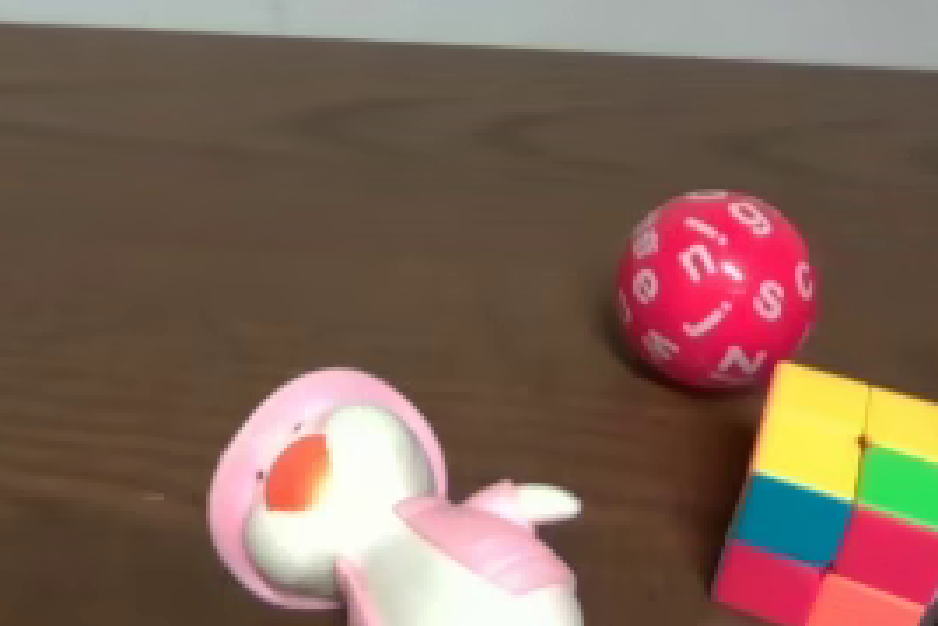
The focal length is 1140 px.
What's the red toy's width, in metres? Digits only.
0.059
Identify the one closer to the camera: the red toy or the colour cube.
colour cube
